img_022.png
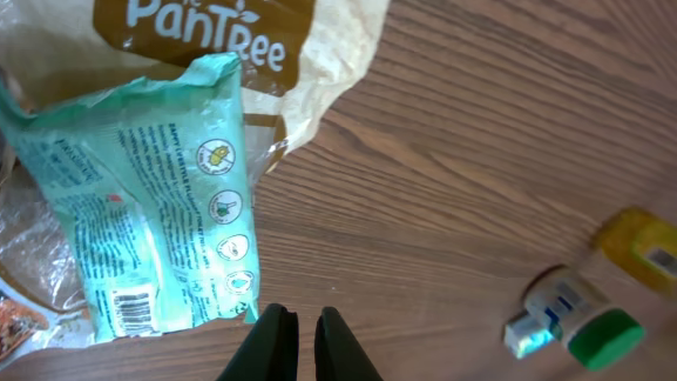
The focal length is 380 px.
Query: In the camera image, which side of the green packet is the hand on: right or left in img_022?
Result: right
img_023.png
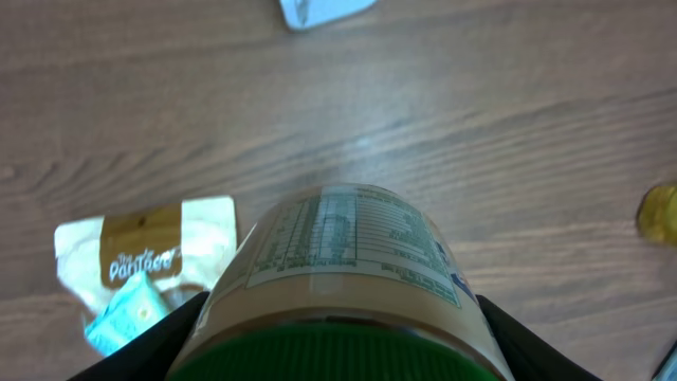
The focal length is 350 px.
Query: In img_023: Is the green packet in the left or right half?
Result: left
